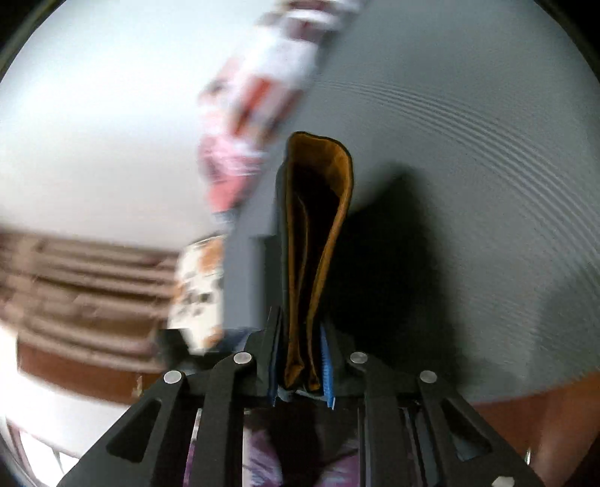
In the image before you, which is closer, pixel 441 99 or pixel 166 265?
pixel 441 99

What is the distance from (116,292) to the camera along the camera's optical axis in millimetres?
1042

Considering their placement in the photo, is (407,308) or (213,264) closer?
(407,308)

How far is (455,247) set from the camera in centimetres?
12.8

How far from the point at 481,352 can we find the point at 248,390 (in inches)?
5.20

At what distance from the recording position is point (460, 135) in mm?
122

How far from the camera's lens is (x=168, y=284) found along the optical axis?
1217mm

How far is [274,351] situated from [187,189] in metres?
0.927

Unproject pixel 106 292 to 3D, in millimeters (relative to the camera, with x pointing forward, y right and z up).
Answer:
(1007, -1133, -227)

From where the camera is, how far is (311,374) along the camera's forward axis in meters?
0.094

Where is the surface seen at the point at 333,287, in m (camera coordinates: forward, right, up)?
(0.220, 0.034, -0.033)

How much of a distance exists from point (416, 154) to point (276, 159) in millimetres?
373

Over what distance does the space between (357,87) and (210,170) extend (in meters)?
0.524

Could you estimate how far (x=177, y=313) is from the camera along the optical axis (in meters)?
0.968

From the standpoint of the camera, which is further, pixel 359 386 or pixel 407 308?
pixel 407 308

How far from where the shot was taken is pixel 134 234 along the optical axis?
3.493 ft

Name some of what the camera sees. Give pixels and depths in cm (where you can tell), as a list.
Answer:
- pants (318, 231)
- mat (468, 188): 11.9 cm

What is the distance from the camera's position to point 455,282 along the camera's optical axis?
0.408ft
